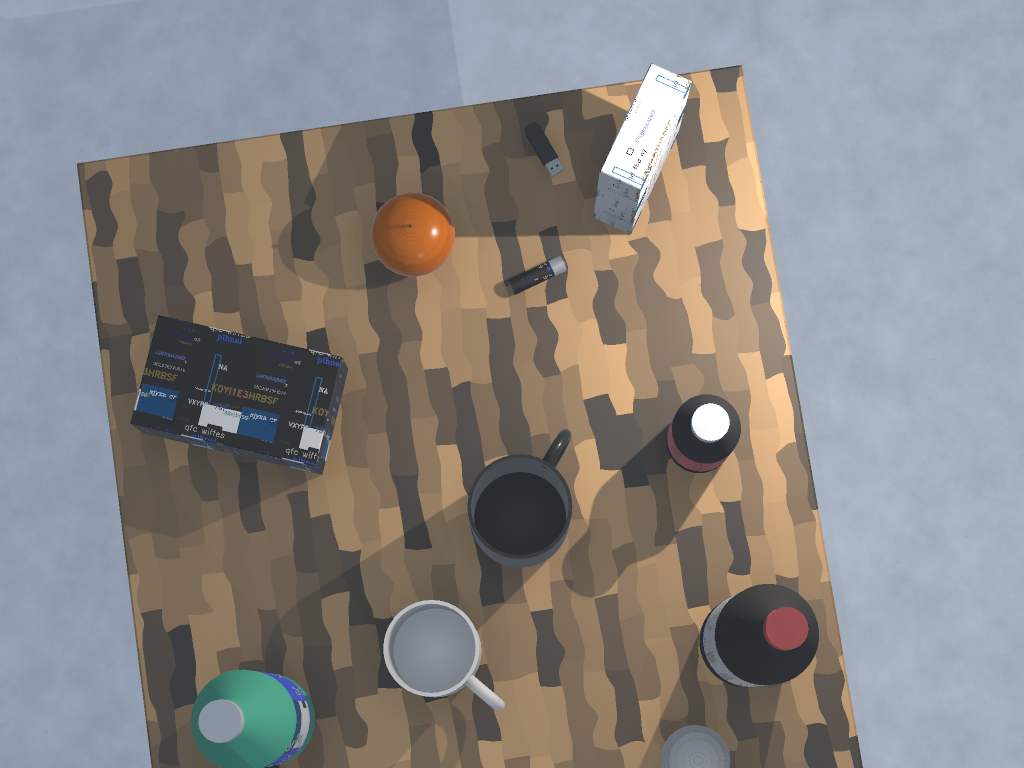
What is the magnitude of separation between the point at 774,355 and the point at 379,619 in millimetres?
405

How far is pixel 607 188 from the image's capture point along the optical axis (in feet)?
5.773

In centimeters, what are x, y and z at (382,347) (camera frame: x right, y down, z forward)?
(-11.1, -3.1, 186.4)

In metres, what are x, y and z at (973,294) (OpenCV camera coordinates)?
(0.600, -0.116, 2.821)

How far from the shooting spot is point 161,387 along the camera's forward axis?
5.883 feet

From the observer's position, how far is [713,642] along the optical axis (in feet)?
5.548

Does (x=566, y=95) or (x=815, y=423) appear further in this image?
(x=815, y=423)

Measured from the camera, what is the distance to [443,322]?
6.127ft

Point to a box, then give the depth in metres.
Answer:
[641, 148], 1.720 metres

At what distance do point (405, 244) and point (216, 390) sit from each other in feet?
0.651

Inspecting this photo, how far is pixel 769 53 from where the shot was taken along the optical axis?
9.421ft

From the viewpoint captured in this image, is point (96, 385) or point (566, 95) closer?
point (566, 95)

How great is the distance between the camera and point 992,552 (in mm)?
2771

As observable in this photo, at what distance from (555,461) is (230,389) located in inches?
10.91

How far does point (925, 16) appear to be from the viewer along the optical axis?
2.878 metres

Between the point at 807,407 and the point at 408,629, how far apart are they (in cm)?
109.7

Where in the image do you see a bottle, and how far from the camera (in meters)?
(703, 433), 1.730 meters

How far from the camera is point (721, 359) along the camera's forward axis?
186.1 cm
